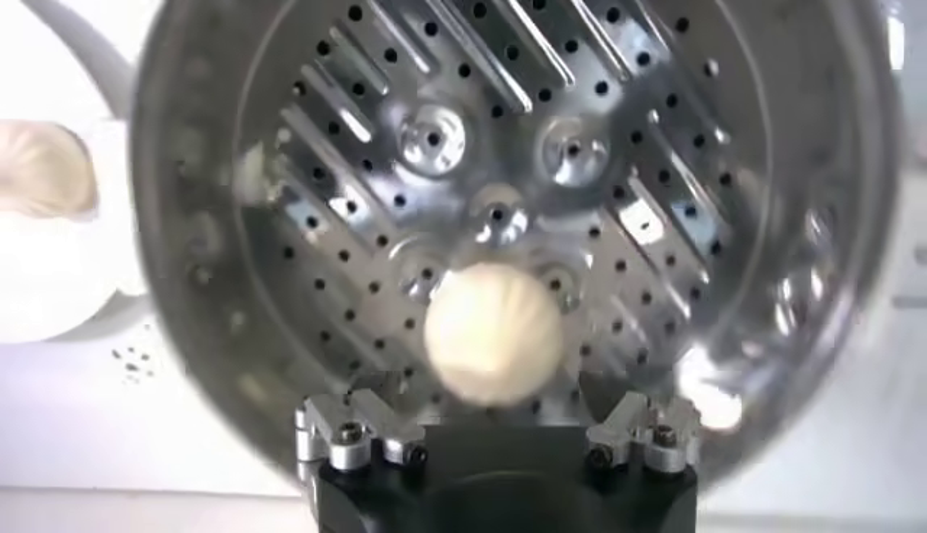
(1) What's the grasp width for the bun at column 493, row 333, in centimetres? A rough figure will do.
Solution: Just about 7 cm.
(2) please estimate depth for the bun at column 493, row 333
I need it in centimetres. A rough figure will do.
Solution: I'd estimate 23 cm.
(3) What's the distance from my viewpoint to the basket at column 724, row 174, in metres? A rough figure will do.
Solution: It's about 0.25 m away.
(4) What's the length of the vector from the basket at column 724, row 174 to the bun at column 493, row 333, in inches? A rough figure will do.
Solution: Estimated: 6 in.
